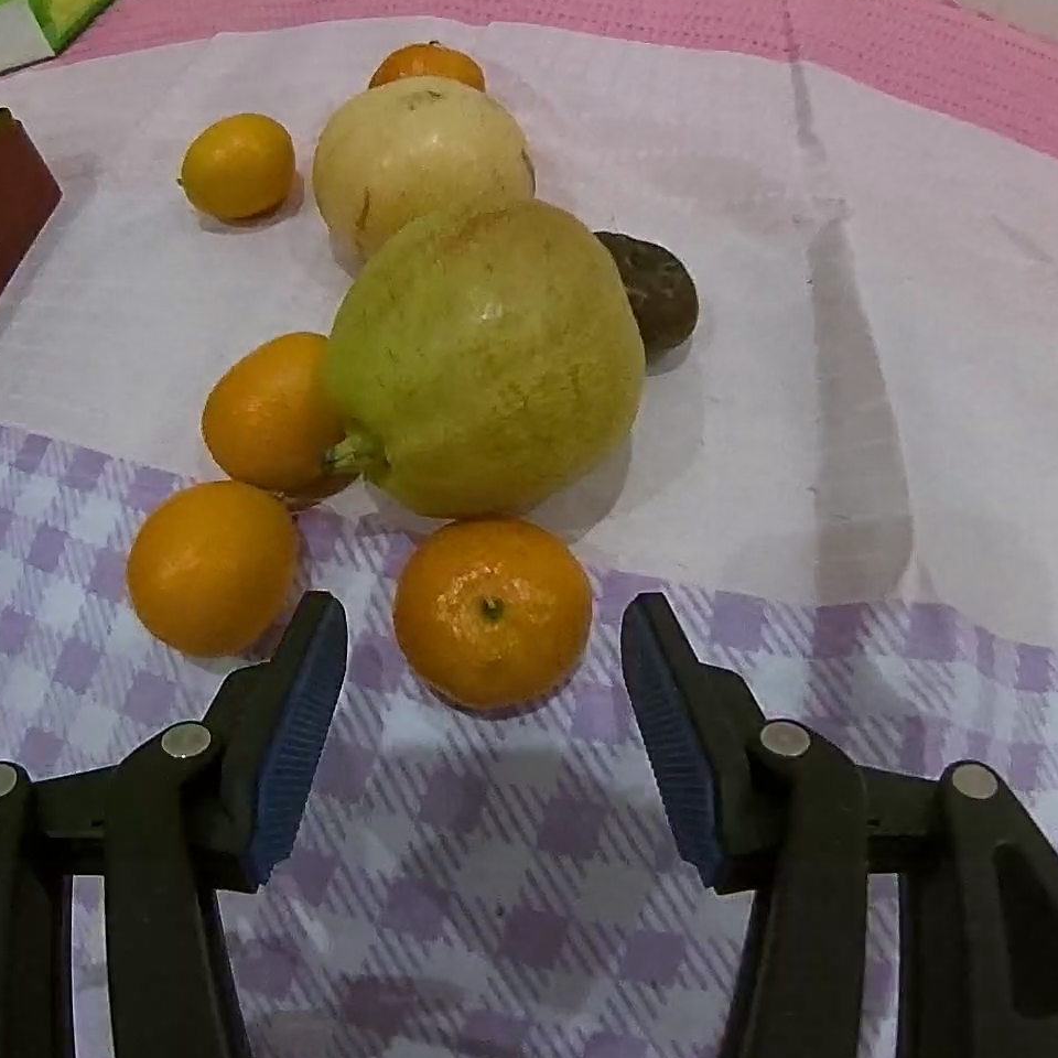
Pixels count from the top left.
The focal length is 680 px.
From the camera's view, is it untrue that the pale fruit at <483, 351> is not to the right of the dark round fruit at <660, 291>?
no
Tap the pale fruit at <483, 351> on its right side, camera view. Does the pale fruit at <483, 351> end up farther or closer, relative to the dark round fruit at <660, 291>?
farther
